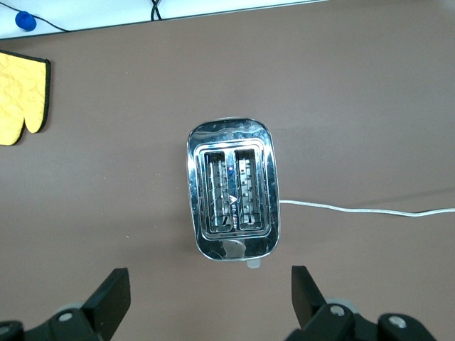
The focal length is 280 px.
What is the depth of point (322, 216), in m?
0.649
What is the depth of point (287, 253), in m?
0.655
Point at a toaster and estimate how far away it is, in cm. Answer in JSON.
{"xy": [233, 192], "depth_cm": 47.4}
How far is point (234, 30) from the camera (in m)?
0.655
